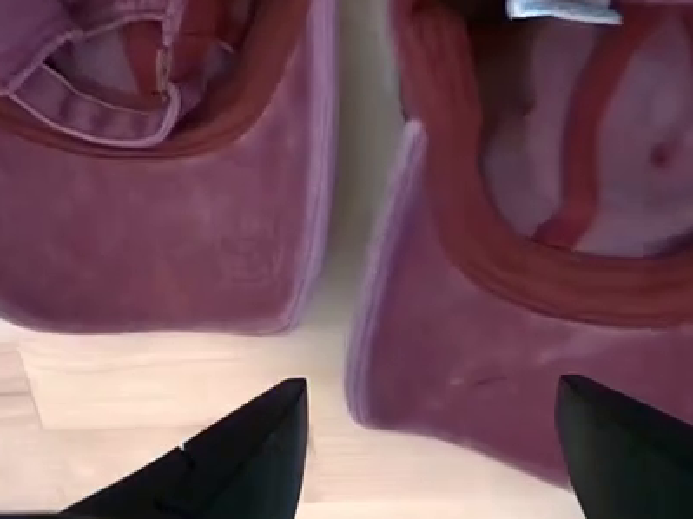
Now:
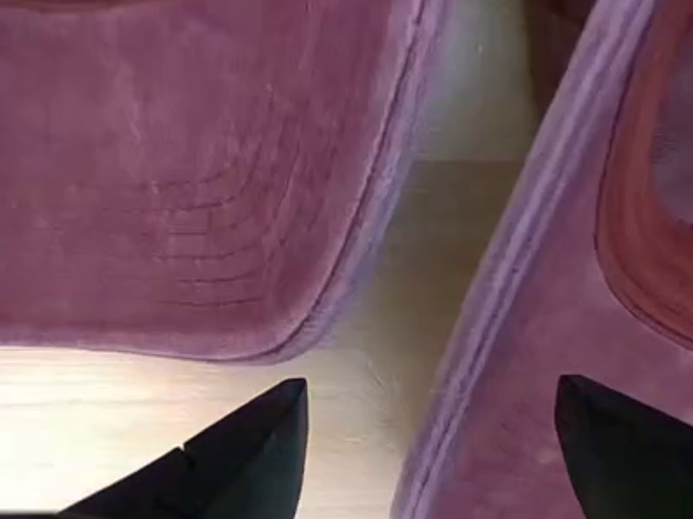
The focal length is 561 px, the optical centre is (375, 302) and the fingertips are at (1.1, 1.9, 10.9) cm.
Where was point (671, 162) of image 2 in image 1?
[506, 203]
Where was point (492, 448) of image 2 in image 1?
[414, 375]
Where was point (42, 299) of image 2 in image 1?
[168, 306]
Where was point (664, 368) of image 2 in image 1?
[519, 327]
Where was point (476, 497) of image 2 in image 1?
[411, 405]
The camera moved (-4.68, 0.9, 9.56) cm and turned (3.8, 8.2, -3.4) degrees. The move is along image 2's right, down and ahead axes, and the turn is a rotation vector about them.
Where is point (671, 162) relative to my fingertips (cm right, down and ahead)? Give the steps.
Same point in image 1: (506, 203)
Lens distortion: small
Without the rotation = (506, 203) rotated by (-3.8, -8.2, 3.4) degrees = (427, 248)
Shift in x = 427 - 671 = -244 px
Pixels from centre = 427 - 375 = 52 px
Depth = (focal length · move right - pixels from centre · move ahead) / shift = (561 · (-4.68) - 52 · 9.56) / (-244) = (-2625.48 - 497.12) / (-244) = -3122.6 / (-244) = 12.8 cm
Right of the camera = (x - centre x) · depth / focal length = (671 - 375) · 12.8 / 561 = 6.8 cm
Down from the camera = (y - centre y) · depth / focal length = (162 - 302) · 12.8 / 561 = -3.2 cm
Offset = (right, down, depth) - fingertips = (6.8, -3.2, 12.8) - (1.1, 1.9, 10.9) = (5.7, -5.1, 1.9) cm
Is that point where the fingertips would close? no
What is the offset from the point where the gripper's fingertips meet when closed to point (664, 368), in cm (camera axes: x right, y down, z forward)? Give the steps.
Same point in image 1: (519, 327)
Lens distortion: small
Without the rotation = (519, 327) rotated by (-3.8, -8.2, 3.4) degrees = (434, 369)
Shift in x = 434 - 664 = -230 px
Pixels from centre = 434 - 375 = 59 px
Depth = (focal length · move right - pixels from centre · move ahead) / shift = (561 · (-4.68) - 59 · 9.56) / (-230) = (-2625.48 - 564.04) / (-230) = -3189.52 / (-230) = 13.9 cm
Right of the camera = (x - centre x) · depth / focal length = (664 - 375) · 13.9 / 561 = 7.2 cm
Down from the camera = (y - centre y) · depth / focal length = (368 - 302) · 13.9 / 561 = 1.6 cm
Offset = (right, down, depth) - fingertips = (7.2, 1.6, 13.9) - (1.1, 1.9, 10.9) = (6.1, -0.3, 3.0) cm
Is that point where the fingertips would close? no
